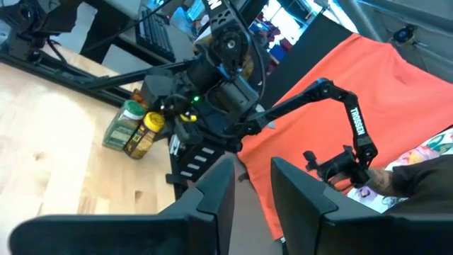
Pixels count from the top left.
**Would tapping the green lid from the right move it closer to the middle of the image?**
no

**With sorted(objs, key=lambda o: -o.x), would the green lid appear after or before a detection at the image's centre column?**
after

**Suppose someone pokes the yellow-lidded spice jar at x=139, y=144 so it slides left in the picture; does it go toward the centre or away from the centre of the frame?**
away from the centre

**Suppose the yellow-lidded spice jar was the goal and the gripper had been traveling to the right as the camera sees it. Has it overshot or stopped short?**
overshot

